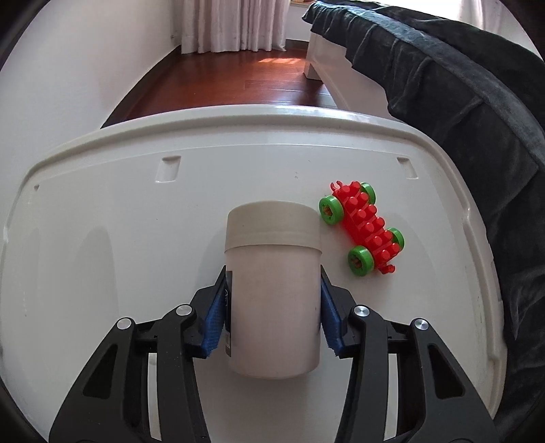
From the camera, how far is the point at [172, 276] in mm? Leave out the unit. 117
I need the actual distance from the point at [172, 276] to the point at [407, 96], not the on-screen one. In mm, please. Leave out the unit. 410
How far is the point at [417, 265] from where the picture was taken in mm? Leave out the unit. 133
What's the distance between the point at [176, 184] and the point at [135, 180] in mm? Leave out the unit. 43
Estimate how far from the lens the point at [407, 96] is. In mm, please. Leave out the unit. 259
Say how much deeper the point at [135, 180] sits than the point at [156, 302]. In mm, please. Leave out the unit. 39
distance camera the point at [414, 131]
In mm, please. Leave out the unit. 208
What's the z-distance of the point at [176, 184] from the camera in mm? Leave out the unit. 148
